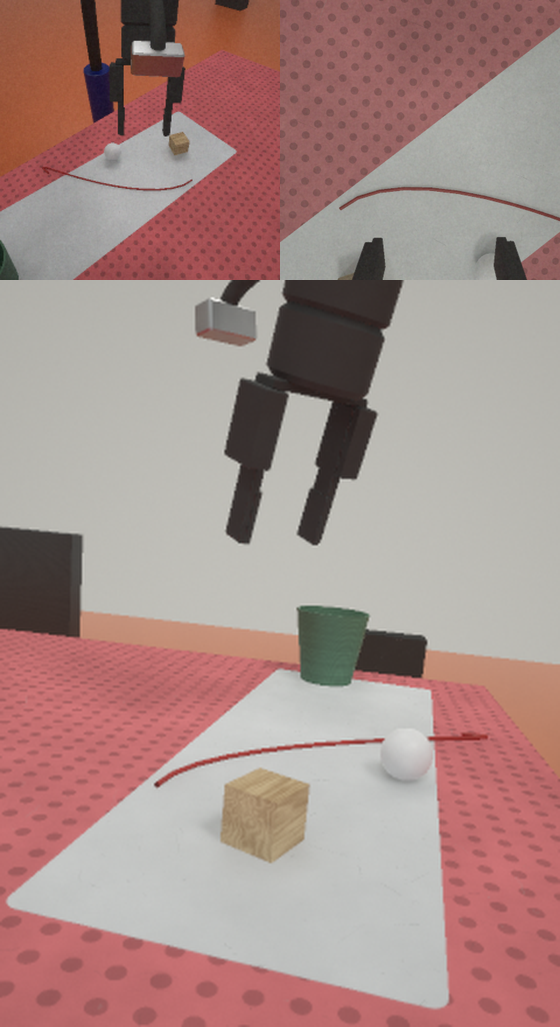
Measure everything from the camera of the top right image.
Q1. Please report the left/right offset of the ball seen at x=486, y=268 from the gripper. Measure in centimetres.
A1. 5.0 to the right

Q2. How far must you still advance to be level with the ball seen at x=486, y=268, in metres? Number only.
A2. 0.106

